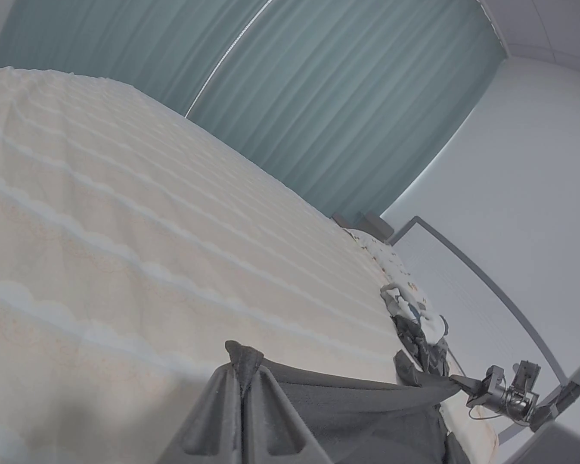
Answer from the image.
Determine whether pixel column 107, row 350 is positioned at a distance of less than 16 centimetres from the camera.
yes

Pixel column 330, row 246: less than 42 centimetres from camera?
no

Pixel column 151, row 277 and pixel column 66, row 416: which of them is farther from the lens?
pixel column 151, row 277

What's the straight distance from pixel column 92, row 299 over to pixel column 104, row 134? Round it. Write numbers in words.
thirty-three centimetres

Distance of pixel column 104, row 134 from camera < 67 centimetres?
yes

